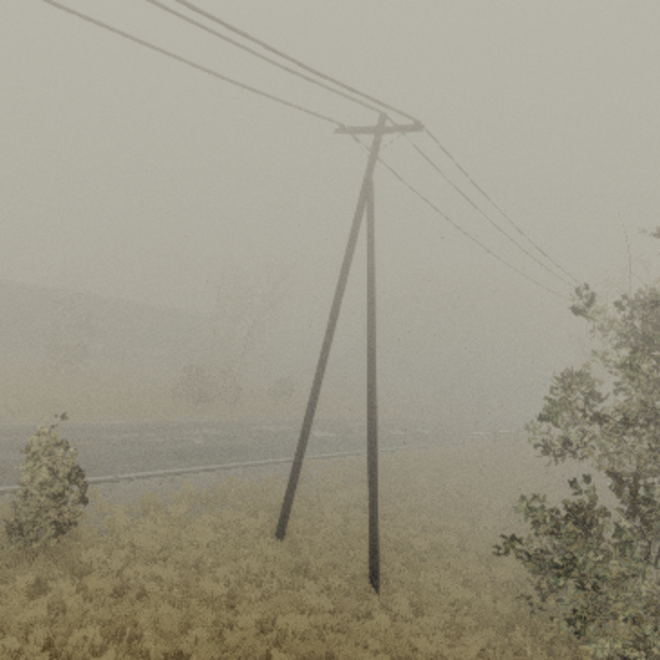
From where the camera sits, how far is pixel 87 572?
41.7 ft

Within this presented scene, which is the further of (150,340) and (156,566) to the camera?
(150,340)

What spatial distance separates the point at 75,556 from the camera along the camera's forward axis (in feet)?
41.6

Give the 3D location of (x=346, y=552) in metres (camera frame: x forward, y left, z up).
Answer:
(16.27, -0.46, -6.54)

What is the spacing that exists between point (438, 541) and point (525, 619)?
174 inches

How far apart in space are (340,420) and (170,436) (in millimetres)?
16816

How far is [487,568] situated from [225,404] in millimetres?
22253

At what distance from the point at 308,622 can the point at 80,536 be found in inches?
250

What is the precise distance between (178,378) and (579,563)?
29971mm

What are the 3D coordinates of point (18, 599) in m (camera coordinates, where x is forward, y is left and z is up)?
(10.06, 5.84, -5.08)

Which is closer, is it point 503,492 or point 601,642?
point 601,642

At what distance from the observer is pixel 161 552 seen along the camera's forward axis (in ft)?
46.7

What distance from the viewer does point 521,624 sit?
13203 mm

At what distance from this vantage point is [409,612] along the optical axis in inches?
563

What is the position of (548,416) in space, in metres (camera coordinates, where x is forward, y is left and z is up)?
(11.37, -4.22, -1.76)

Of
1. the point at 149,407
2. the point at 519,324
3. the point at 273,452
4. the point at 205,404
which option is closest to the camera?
the point at 273,452

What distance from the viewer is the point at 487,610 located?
45.5ft

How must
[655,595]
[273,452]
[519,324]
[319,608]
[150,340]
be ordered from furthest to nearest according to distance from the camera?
[519,324] → [150,340] → [273,452] → [319,608] → [655,595]

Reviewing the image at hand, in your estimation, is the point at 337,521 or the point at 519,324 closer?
the point at 337,521
